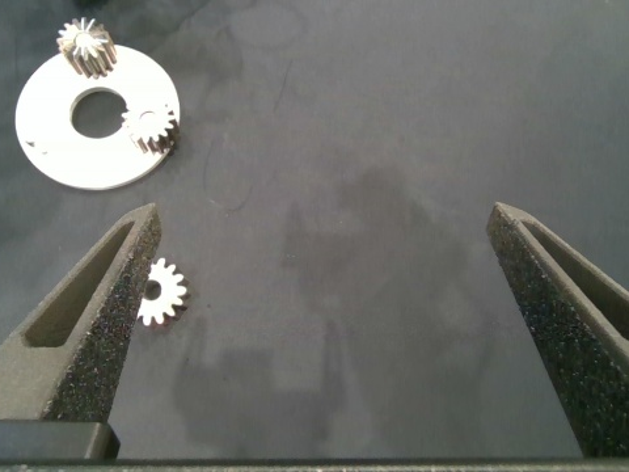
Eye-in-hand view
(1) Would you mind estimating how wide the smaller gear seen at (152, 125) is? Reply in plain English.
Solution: I'd put it at 3.9 cm.
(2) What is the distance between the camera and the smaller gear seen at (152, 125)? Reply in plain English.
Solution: It's about 34.7 cm away.
